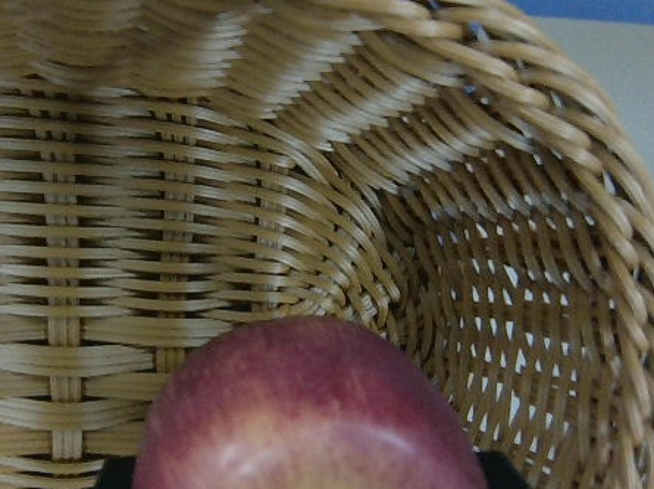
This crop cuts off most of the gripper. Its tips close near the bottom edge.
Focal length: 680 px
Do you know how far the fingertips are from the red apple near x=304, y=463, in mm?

About 38mm.

